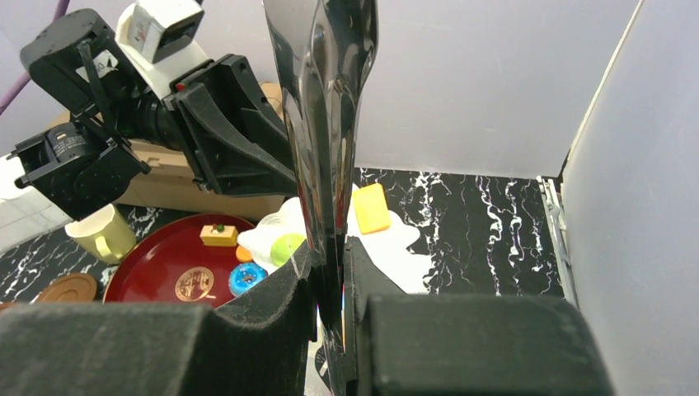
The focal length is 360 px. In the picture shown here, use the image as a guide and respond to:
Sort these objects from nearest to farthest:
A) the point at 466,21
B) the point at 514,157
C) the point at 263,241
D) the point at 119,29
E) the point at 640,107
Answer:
the point at 119,29
the point at 263,241
the point at 640,107
the point at 466,21
the point at 514,157

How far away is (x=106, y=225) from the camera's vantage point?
24.67 inches

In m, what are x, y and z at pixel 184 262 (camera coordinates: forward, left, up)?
(0.693, 0.323, -0.119)

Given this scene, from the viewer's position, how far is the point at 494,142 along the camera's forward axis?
748 millimetres

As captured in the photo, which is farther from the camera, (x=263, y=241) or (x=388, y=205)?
(x=388, y=205)

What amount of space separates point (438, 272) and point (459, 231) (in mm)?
106

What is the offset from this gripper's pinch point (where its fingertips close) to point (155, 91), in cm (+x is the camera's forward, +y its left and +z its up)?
(11.8, 13.9, 10.1)

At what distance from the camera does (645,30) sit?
500 mm

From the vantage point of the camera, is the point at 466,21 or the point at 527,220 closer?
the point at 466,21

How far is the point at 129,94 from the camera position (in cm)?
29.6

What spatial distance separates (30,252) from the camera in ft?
2.420

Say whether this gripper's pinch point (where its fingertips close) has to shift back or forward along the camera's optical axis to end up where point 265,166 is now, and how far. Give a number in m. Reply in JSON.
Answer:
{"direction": "forward", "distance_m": 0.141}

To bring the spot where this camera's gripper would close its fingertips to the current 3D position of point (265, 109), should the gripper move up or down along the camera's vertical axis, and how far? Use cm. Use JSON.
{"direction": "up", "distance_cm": 9.7}

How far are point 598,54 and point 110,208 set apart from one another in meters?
0.895

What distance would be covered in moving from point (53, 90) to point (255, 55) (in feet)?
1.649

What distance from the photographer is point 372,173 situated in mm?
828

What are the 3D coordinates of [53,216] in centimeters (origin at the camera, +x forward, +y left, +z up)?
(30.1, 25.3, -1.3)

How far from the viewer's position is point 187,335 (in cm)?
3.2

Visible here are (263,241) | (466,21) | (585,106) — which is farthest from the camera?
(585,106)

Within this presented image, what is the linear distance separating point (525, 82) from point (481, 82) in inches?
3.00

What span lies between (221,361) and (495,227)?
73.2cm

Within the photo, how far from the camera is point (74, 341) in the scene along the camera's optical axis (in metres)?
0.031

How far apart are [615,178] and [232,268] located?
661mm

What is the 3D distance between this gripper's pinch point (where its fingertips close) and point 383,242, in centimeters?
24.1

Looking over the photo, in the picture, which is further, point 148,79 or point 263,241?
point 263,241

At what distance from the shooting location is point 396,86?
0.705m

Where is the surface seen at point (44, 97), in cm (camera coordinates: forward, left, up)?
(84.9, 73.3, 24.9)
